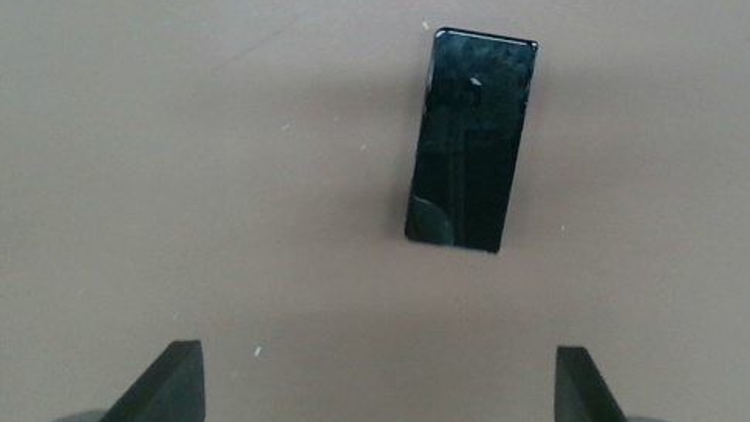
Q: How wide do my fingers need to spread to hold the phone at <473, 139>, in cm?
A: About 7.1 cm, judging by the image.
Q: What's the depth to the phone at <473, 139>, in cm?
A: About 42.3 cm from the camera.
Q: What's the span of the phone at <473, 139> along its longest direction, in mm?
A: My estimate is 154 mm.
